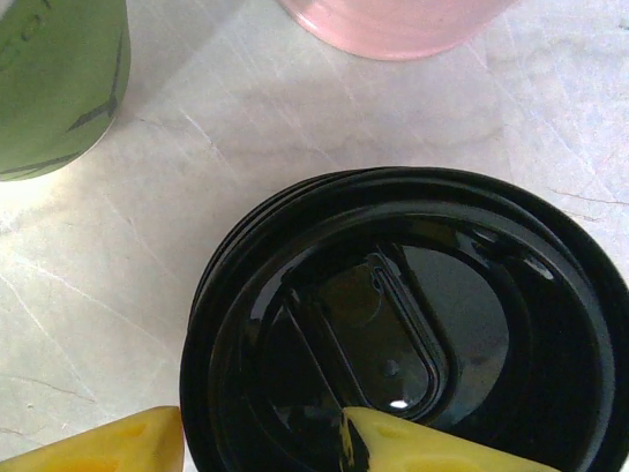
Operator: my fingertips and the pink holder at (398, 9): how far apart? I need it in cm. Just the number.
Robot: 10.3
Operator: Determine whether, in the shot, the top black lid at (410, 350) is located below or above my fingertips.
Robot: Above.
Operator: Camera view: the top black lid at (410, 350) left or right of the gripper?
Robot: right
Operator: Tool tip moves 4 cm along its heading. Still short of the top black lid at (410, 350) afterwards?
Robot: Nope.
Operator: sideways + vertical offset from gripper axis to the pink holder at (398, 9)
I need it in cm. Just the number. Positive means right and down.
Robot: [3.3, -7.9]
